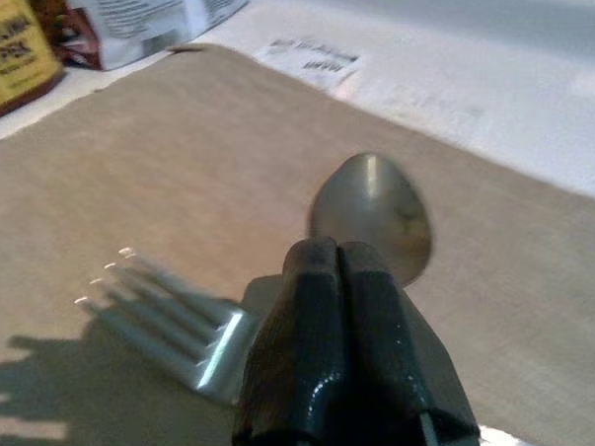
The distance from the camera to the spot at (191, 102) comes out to 22 cm.
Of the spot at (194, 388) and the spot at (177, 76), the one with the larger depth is the spot at (177, 76).
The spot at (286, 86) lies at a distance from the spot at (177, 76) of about 7 cm.
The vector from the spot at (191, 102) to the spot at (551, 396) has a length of 20 cm.
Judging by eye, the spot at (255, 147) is 19 cm from the camera.
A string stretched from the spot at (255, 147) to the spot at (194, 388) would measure 11 cm.
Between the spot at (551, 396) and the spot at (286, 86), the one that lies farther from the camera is the spot at (286, 86).
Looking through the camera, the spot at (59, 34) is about 24 cm away.
